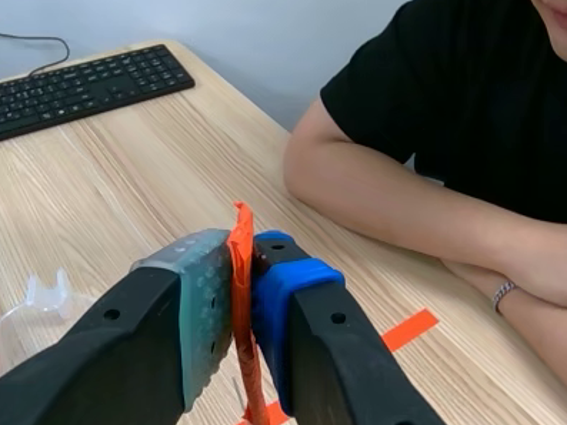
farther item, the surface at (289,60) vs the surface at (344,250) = The surface at (289,60).
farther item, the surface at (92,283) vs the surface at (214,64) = The surface at (214,64).
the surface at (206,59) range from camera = 96 cm.
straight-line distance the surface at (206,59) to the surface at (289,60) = 14 cm.
